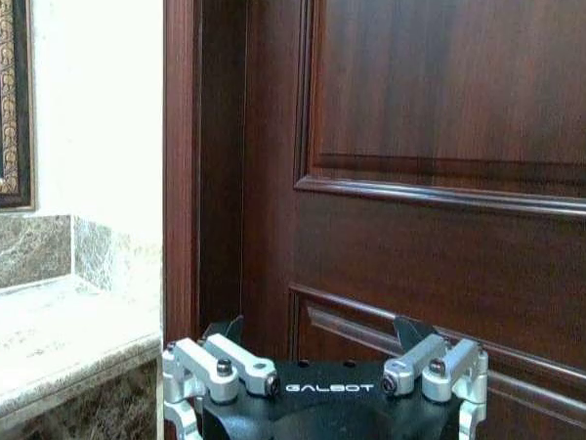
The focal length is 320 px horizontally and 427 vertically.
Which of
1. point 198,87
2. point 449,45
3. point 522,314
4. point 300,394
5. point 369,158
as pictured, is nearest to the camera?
point 300,394

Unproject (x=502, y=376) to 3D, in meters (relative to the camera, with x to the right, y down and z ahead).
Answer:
(0.251, 0.141, 0.370)

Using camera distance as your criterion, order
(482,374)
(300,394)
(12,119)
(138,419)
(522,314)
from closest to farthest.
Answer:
(300,394)
(482,374)
(522,314)
(138,419)
(12,119)

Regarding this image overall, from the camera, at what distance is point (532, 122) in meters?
0.342

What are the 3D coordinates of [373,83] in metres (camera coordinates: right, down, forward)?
(0.114, -0.144, 0.445)

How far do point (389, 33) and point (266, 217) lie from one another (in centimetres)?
29.4

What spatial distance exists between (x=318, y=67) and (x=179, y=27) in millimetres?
224

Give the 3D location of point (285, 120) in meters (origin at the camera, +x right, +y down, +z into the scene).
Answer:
(-0.012, -0.125, 0.535)

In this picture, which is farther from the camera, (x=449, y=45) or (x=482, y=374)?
(x=449, y=45)

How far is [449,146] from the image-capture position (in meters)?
0.392

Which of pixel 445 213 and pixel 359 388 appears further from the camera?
pixel 445 213

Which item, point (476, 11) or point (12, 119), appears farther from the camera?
point (12, 119)

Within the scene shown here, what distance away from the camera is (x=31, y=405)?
423mm

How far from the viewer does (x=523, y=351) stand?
0.356m

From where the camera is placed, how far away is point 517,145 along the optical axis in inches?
13.82

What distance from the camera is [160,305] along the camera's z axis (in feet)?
1.873

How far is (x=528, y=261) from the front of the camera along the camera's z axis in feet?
1.145

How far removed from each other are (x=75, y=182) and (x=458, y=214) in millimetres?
820

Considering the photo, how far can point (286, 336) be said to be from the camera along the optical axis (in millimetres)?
556

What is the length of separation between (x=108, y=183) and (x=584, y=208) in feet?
2.585

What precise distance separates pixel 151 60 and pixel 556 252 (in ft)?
2.143

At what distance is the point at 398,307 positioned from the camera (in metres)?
0.438

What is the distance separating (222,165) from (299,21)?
21.9 centimetres
